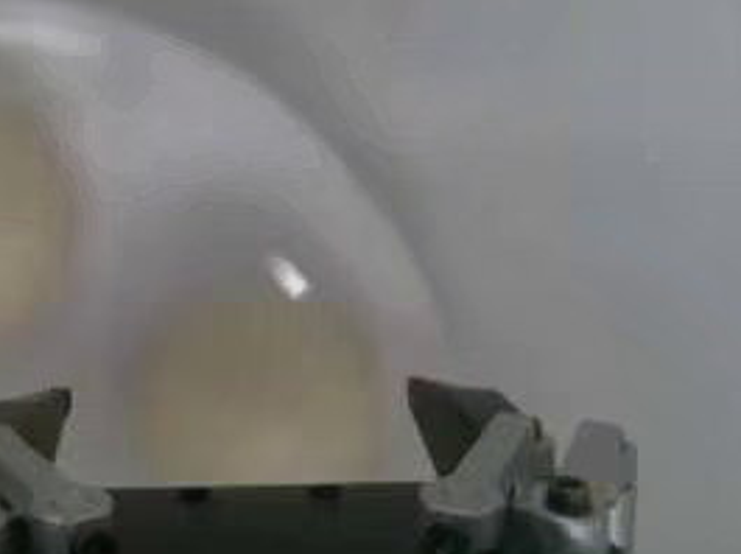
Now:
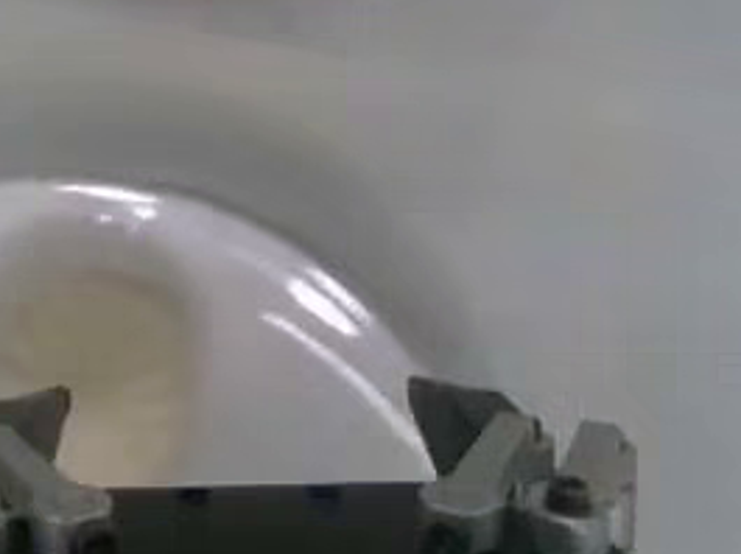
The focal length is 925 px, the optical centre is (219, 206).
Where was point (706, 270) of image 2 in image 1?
[595, 11]
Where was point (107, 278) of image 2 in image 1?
out of view
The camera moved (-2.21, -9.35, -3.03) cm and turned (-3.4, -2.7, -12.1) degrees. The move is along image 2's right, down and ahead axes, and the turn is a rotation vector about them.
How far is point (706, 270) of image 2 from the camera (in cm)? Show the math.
Match in image 1: (595, 11)
Lens distortion: small
With the camera's turn undone = (595, 11) rotated by (3.4, 2.7, 12.1) degrees = (691, 40)
Disparity in y = 40 - 270 = -230 px
Pixels from centre = 40 - 206 = -166 px
Depth = (focal length * move down - pixels from centre * move ahead) / disparity = (925 * (-9.35) - (-166) * (-3.03)) / (-230) = (-8648.75 - 502.98) / (-230) = -9151.73 / (-230) = 39.8 cm
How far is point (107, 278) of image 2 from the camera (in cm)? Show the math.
Match in image 1: out of view, so can't triangulate
Depth by eye: about 33.7 cm
